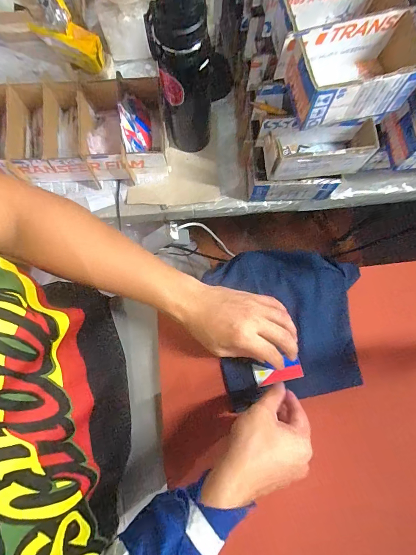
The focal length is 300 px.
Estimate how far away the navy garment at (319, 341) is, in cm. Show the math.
Edges: (242, 252), (242, 411)
Physical size ~ 22.6 cm
Apparent size = 411 - 252 = 159 px
Depth = focal length * physical size / apparent size = 300 * 22.6 / 159 = 42.6 cm
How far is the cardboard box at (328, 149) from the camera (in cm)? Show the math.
Edges: (263, 157), (379, 143)
Physical size ~ 18.5 cm
Apparent size = sqrt((379 - 263)**2 + (157 - 143)**2) = 117 px
Depth = focal length * physical size / apparent size = 300 * 18.5 / 117 = 47.4 cm
